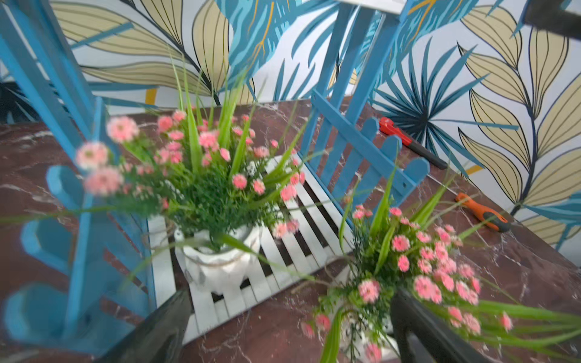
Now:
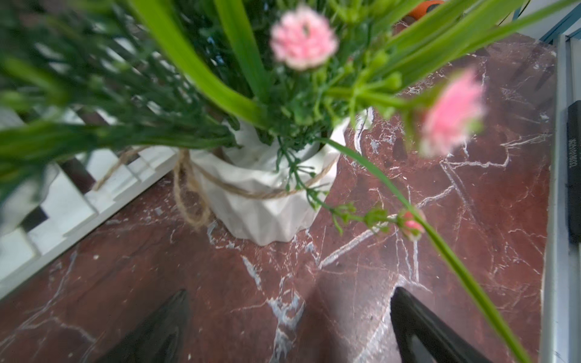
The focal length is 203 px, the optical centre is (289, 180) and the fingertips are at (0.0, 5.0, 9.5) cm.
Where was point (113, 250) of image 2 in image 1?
[269, 317]
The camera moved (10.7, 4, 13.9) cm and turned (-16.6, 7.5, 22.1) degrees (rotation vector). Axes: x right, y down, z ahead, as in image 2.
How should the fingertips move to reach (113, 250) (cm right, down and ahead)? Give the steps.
Same point in image 1: (269, 317)
Lens distortion: small
Corrected for the turn = (269, 317) rotated by (16.6, -7.5, -22.1) degrees = (283, 248)
Disparity in x = 283 - 113 = 170 px
Pixels from centre = 283 - 289 = -6 px
Depth = (focal length * move right - pixels from centre * move ahead) / disparity = (203 * 10.7 - (-6) * 13.9) / 170 = (2172.1 - (-83.4)) / 170 = 2255.5 / 170 = 13.3 cm
Right of the camera ~ -11.6 cm
Down from the camera ~ 4.3 cm
From the fingertips = (right, down, depth) - fingertips = (-11.6, 4.3, 13.3) - (0.0, 5.0, 9.5) = (-11.6, -0.7, 3.8) cm
Between the fingers? no
